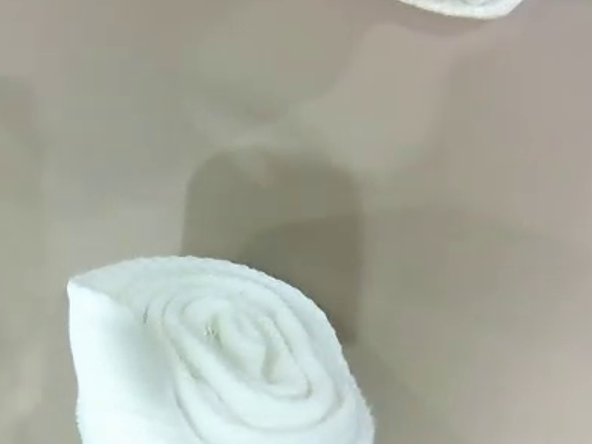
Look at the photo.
Input: Tell me the distance from the viewpoint to the white towel at pixel x=213, y=418. (Unit: millimetres) A rough figure will do.
Output: 90
Input: Check which of the surface at x=180, y=373 and the surface at x=218, y=193 is farther from the camera.
Output: surface at x=218, y=193
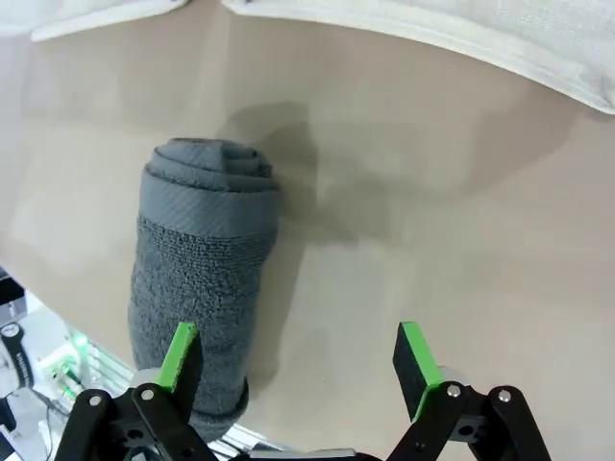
Input: Tell me the distance from the viewpoint to the grey towel at pixel x=197, y=307. (Unit: millimetres) A rough figure will do.
Output: 169
Input: Check which of the surface at x=86, y=23 and the surface at x=15, y=206 is farther from the camera.
Output: surface at x=15, y=206
